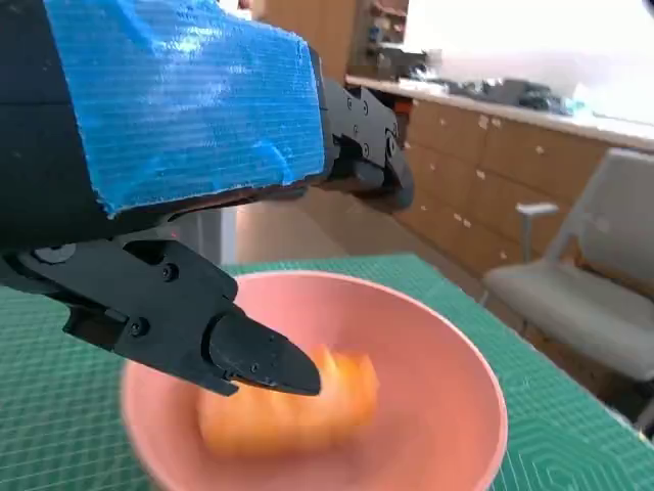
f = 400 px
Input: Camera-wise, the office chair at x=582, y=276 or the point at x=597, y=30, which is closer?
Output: The office chair at x=582, y=276.
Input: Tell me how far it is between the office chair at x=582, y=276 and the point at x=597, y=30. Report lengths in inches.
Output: 47.3 inches.
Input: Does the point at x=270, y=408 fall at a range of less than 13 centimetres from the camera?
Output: No.
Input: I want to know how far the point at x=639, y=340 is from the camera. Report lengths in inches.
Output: 37.2 inches.
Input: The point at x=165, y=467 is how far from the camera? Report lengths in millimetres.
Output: 150 millimetres.
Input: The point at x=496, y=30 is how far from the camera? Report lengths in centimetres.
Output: 219.3 centimetres.
